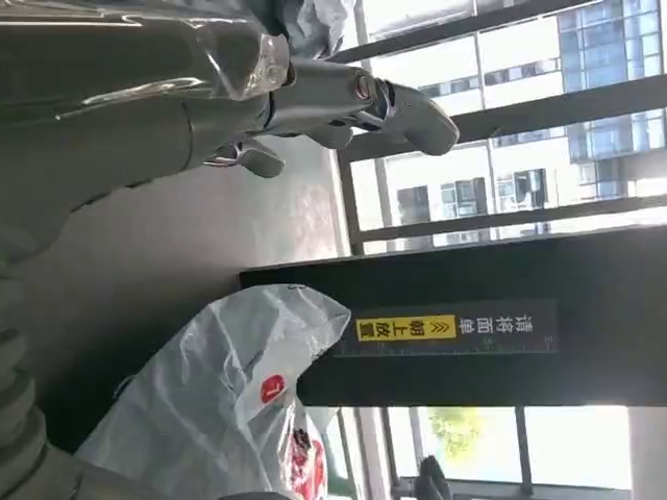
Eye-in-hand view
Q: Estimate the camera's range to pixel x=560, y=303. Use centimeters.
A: 35.9
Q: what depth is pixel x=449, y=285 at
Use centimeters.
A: 39.3
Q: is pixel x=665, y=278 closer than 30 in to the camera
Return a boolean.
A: true
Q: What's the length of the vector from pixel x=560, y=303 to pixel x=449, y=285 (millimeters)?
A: 90
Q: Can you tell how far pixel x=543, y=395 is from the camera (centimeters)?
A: 37.1
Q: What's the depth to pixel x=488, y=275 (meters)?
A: 0.380
